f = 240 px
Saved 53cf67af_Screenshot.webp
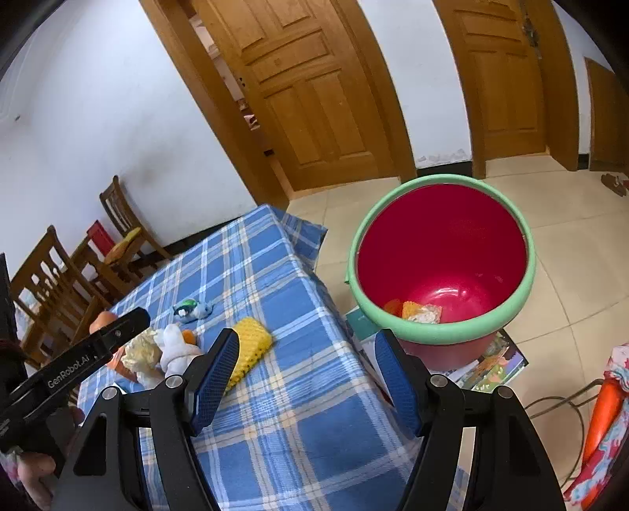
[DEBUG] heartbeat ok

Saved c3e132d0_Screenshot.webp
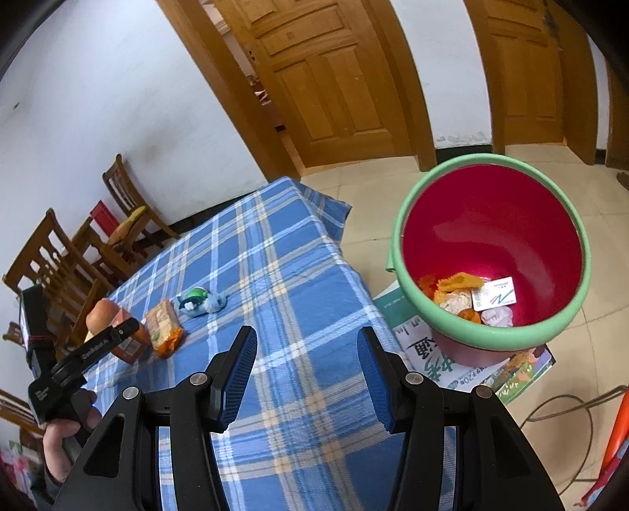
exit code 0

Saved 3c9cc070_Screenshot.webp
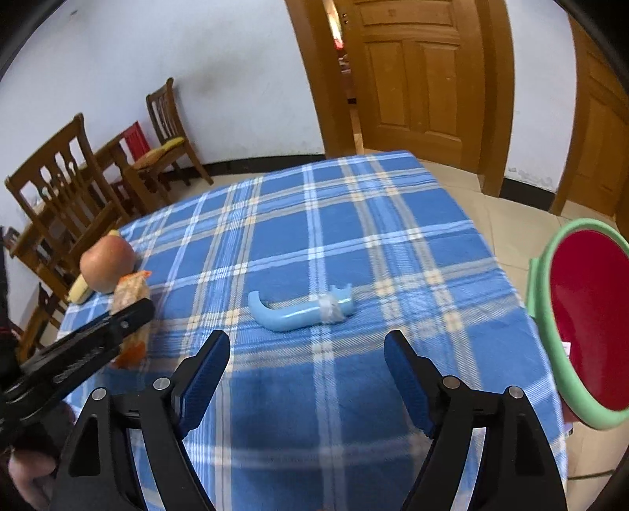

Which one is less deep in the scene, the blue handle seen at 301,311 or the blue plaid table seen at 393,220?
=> the blue handle
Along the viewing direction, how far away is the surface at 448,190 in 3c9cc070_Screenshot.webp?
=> approx. 105.8cm
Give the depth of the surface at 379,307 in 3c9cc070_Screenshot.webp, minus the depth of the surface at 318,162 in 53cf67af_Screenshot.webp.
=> -139.2cm
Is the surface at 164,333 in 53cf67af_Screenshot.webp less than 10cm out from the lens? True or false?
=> false
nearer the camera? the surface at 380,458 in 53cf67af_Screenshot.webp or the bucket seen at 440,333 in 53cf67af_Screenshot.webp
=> the surface at 380,458 in 53cf67af_Screenshot.webp
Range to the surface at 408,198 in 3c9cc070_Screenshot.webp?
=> approx. 22.2cm
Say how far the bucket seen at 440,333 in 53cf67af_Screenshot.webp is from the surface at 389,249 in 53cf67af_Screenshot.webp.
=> approx. 21.2cm
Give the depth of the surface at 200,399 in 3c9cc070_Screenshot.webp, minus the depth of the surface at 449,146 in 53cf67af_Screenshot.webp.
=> -94.8cm
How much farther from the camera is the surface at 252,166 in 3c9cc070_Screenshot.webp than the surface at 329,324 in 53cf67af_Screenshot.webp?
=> 134.2cm
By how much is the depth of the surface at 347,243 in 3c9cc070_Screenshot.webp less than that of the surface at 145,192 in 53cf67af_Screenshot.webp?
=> 129.2cm
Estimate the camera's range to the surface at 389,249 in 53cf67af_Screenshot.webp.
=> approx. 37.9cm
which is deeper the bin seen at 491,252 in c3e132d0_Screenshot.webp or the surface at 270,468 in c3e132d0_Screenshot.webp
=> the bin seen at 491,252 in c3e132d0_Screenshot.webp
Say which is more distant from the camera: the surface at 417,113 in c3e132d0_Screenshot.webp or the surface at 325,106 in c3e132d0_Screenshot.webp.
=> the surface at 325,106 in c3e132d0_Screenshot.webp
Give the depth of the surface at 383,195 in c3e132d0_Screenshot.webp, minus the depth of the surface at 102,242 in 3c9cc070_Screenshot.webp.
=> 95.4cm
